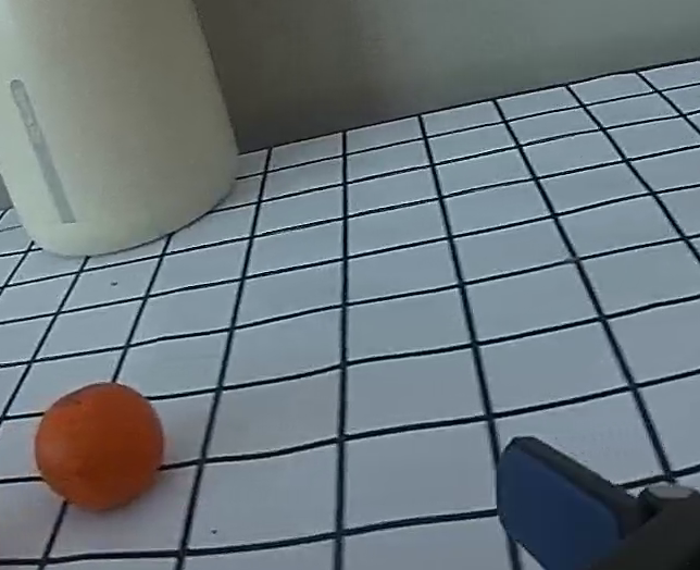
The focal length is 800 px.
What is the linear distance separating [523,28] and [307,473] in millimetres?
353

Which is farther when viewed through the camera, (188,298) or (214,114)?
(214,114)

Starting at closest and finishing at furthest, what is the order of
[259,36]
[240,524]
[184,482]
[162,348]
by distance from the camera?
[240,524] → [184,482] → [162,348] → [259,36]

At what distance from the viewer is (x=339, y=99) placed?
20.40 inches

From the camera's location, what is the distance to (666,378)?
0.25 m

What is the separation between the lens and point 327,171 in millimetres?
448

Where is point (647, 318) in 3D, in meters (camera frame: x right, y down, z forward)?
(0.106, 0.012, 0.276)

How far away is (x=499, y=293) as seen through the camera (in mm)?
312

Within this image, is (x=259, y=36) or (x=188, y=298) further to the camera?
(x=259, y=36)

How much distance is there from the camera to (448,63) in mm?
507

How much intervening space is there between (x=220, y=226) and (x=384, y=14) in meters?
0.18

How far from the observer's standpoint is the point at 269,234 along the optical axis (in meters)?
0.40

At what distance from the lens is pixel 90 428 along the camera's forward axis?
0.786 feet

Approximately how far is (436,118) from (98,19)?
0.21 m

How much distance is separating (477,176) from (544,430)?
0.19 meters

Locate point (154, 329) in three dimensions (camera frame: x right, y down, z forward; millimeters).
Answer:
(-85, 20, 347)

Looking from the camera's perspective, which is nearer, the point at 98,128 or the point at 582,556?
the point at 582,556

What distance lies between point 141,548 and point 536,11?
1.326 feet

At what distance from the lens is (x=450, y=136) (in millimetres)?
453

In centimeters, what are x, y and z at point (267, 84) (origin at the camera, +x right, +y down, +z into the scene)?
(-5.2, -13.0, 51.4)

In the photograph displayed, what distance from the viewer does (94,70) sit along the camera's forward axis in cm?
37.4

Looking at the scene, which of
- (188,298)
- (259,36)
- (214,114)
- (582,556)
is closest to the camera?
(582,556)

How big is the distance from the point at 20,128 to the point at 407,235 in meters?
0.20
